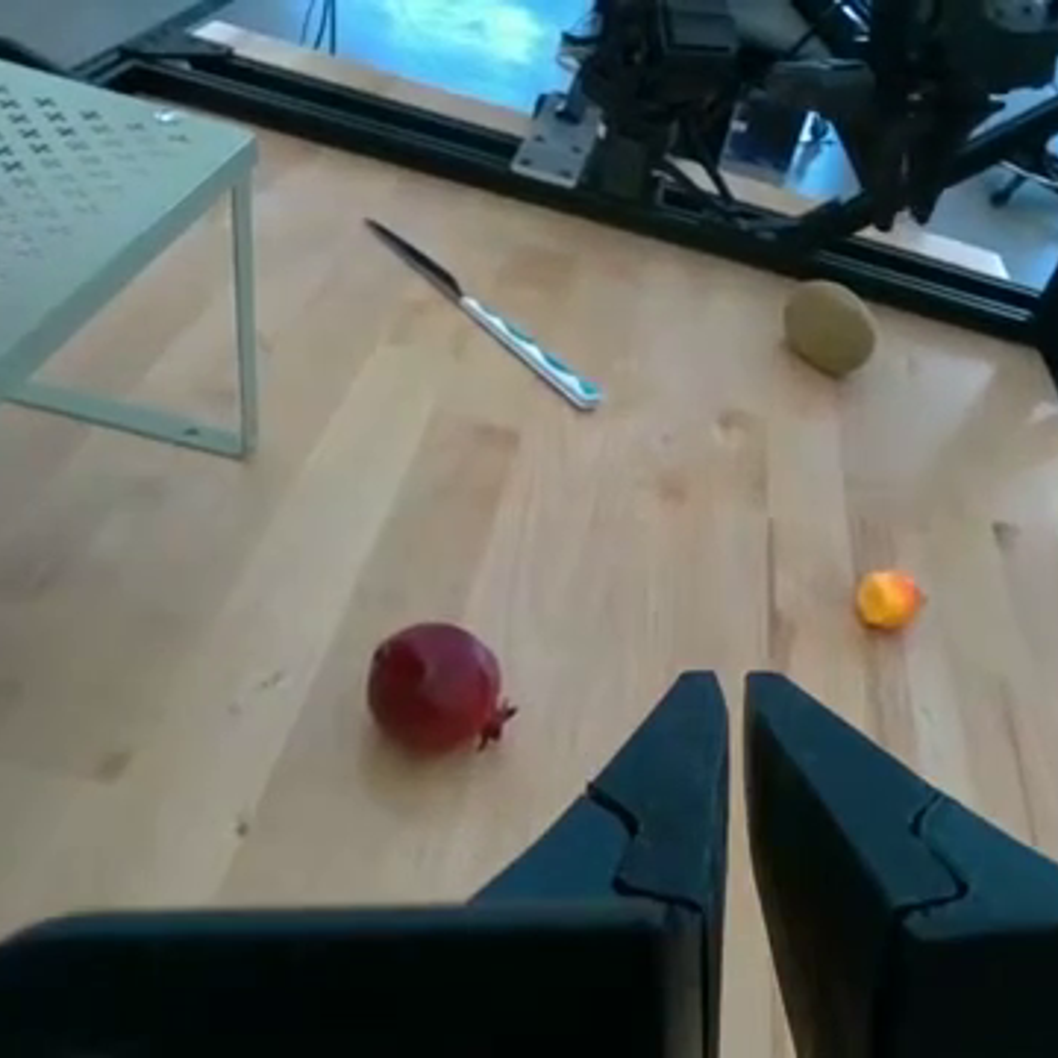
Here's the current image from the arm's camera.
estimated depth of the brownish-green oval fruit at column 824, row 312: 635 millimetres
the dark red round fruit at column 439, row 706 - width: 49 millimetres
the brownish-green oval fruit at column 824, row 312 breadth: 68 millimetres
